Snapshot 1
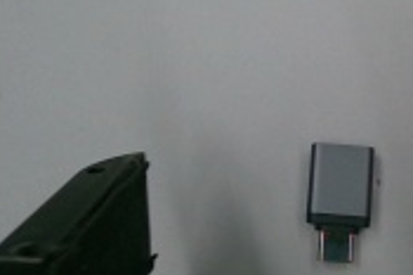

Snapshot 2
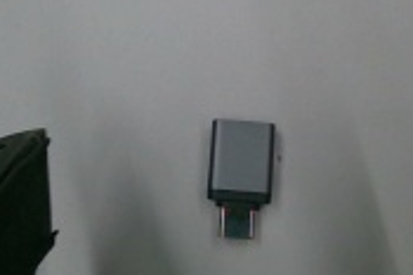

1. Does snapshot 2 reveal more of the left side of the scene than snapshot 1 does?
no
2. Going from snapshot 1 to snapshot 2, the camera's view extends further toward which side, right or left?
right
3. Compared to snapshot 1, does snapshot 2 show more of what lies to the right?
yes
